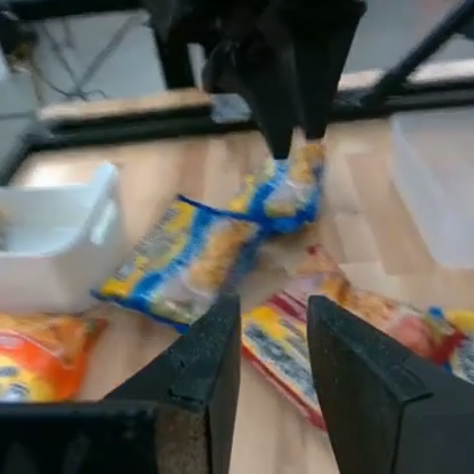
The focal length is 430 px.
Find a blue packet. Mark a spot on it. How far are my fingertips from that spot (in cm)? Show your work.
Where the fingertips would meet: at (275, 314), depth ≈ 11.0 cm
Blue packet: at (277, 199), depth ≈ 42.7 cm
Forward = object depth − fingertip depth = 42.7 − 11.0 = 31.7 cm
Right of the fingertips ≈ 3.1 cm
Down from the fingertips ≈ -5.8 cm
Straight-line distance = √(forward² + right² + down²) = √(31.7² + 3.1² + (-5.8)²) = 32.4 cm
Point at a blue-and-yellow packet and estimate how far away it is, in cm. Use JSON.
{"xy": [188, 261], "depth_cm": 38.1}
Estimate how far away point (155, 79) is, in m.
3.130
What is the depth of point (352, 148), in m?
0.556
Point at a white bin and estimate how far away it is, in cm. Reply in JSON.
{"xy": [61, 256], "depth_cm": 33.8}
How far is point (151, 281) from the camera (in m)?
0.368
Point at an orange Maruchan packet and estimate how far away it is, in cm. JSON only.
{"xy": [8, 358], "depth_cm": 31.2}
